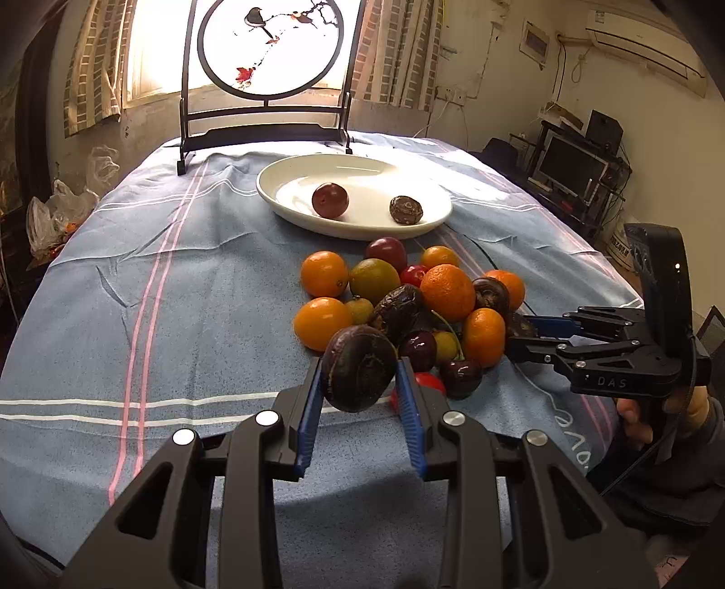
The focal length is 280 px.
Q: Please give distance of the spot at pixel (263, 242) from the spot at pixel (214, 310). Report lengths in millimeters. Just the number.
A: 85
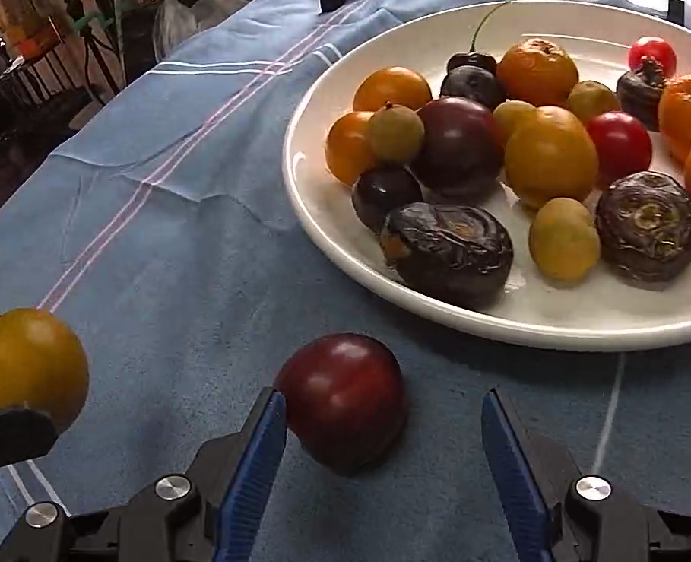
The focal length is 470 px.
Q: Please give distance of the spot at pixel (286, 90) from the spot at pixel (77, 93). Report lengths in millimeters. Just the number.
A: 2966
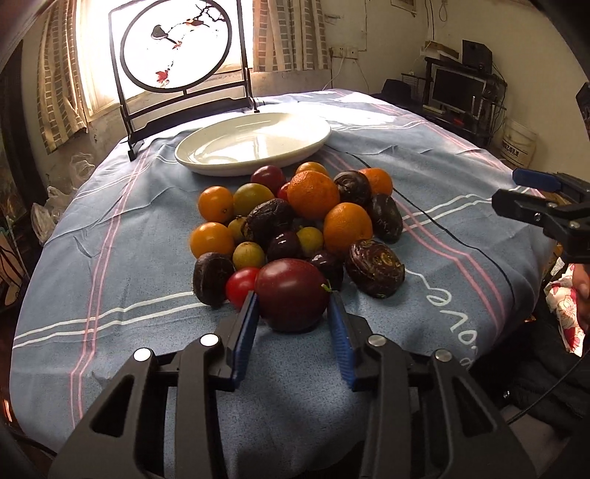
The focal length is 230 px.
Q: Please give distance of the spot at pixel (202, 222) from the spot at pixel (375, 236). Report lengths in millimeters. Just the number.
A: 172
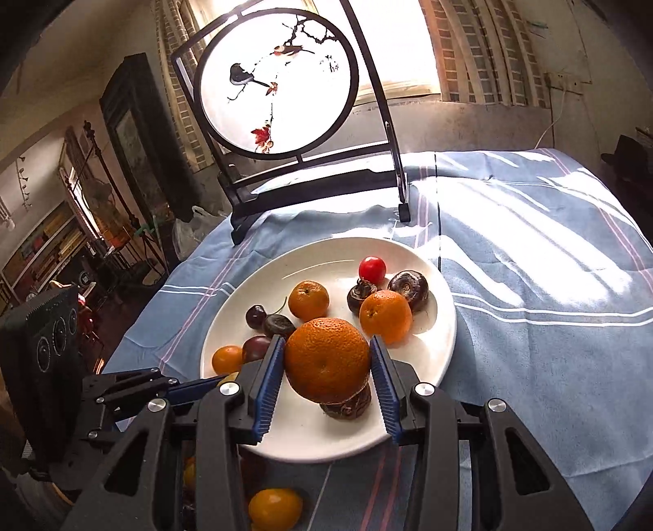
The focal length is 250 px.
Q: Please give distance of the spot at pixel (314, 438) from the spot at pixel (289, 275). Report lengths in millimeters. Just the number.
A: 207
